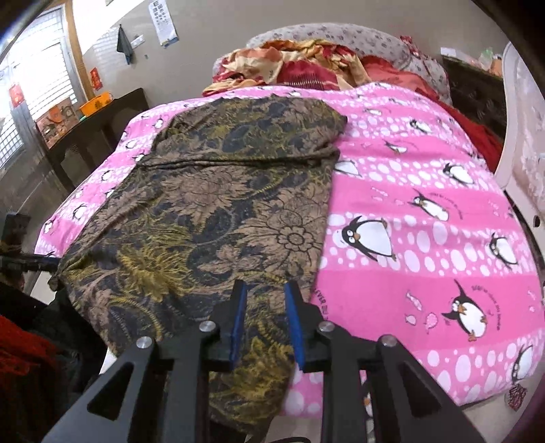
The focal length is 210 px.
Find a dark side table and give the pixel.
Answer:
[92,130]

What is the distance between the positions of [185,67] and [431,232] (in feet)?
6.019

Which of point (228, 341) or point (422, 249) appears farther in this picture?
point (422, 249)

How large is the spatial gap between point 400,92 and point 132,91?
2.180m

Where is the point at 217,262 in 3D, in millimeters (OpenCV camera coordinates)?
(-44, 28, 193)

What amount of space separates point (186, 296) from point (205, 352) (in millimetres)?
114

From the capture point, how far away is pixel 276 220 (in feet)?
0.692

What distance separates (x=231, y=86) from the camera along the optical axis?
60.9cm

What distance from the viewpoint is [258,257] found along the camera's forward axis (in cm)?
18.5

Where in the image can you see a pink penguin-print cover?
(426,211)

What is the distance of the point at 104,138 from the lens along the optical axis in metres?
1.546

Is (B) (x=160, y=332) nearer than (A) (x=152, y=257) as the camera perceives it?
Yes

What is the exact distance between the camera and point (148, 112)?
21.58 inches

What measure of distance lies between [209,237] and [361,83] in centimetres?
91.5

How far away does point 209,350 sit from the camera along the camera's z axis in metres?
0.069

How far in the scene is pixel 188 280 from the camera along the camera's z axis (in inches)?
7.20

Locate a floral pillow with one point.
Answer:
(358,37)

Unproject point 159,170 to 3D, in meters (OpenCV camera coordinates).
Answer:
(-0.196, -0.118, 0.348)

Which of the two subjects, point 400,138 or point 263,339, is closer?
point 263,339

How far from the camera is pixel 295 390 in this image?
108 millimetres
